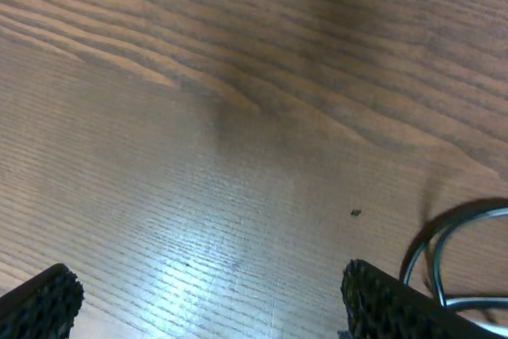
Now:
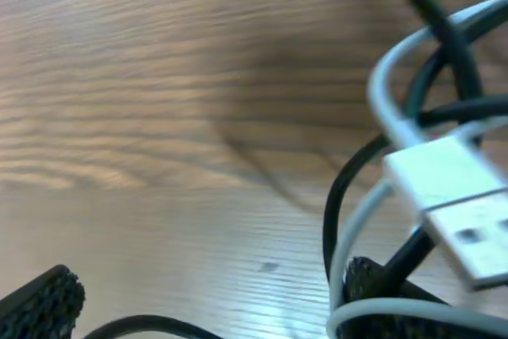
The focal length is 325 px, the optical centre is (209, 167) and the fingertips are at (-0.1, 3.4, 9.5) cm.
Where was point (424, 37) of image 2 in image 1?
out of view
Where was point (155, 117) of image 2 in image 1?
[294, 51]
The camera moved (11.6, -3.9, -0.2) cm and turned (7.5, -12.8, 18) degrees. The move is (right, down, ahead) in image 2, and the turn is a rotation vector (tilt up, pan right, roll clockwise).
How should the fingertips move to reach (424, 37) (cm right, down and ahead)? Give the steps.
Same point in image 1: out of view, so can't triangulate
Depth by eye ≈ 15.3 cm
Right of the camera ≈ 10.3 cm
Down from the camera ≈ -6.2 cm
From the fingertips = (right, down, depth) − fingertips = (10.3, -6.2, 15.3) − (-0.1, 3.4, 9.5) = (10.4, -9.6, 5.8) cm
Is that point where the fingertips would close? no
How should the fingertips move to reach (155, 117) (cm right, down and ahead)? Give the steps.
Same point in image 1: (294, 51)
Lens distortion: small
With the camera's turn undone = (294, 51) rotated by (-7.5, 12.8, -18) degrees = (335, 58)
Disparity in x = 335 − 155 = 180 px
Pixels from centre = 335 − 209 = 126 px
Depth = (focal length × move right − pixels from centre × move ahead) ÷ disparity = (325 × 11.6 − 126 × (-0.2)) ÷ 180 = (3770 − (-25.2)) ÷ 180 = 3795.2 ÷ 180 = 21.1 cm
Right of the camera = (x − centre x) × depth ÷ focal length = (155 − 209) × 21.1 ÷ 325 = -3.5 cm
Down from the camera = (y − centre y) × depth ÷ focal length = (117 − 167) × 21.1 ÷ 325 = -3.2 cm
From the fingertips = (right, down, depth) − fingertips = (-3.5, -3.2, 21.1) − (-0.1, 3.4, 9.5) = (-3.4, -6.6, 11.6) cm
Is that point where the fingertips would close? no
